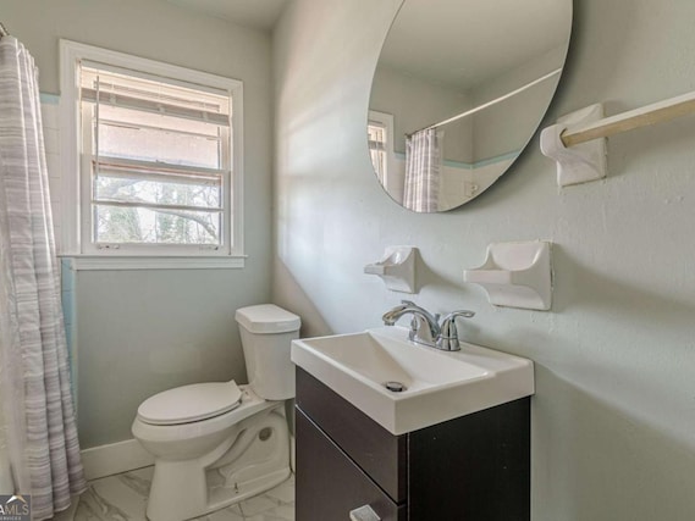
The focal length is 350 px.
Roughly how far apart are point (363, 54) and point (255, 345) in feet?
4.40

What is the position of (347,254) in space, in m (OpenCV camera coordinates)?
(0.00, -0.03, 1.43)

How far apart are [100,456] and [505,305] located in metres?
2.12

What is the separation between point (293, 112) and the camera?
1905mm

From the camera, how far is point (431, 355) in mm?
894

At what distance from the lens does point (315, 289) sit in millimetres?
1691

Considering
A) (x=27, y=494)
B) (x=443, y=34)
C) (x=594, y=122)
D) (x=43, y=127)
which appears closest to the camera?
(x=594, y=122)

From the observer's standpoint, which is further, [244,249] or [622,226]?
[244,249]

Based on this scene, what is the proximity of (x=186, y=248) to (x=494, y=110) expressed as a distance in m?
1.76

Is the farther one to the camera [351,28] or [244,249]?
[244,249]

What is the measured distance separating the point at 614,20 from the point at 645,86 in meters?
0.15

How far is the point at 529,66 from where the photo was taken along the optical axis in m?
0.78

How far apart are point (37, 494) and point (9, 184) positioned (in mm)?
1261

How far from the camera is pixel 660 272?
0.58 metres

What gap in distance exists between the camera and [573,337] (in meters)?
0.70

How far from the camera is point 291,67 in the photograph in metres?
1.93

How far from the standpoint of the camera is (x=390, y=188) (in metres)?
1.17

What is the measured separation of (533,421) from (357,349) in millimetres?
494

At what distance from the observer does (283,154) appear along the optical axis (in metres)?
2.04

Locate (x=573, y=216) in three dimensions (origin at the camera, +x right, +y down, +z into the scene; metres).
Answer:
(0.45, -0.09, 0.69)

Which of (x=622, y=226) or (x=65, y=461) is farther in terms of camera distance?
(x=65, y=461)

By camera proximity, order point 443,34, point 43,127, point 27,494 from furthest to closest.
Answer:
point 43,127
point 27,494
point 443,34

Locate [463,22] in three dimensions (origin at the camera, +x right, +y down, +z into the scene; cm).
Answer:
(32, -65, 95)
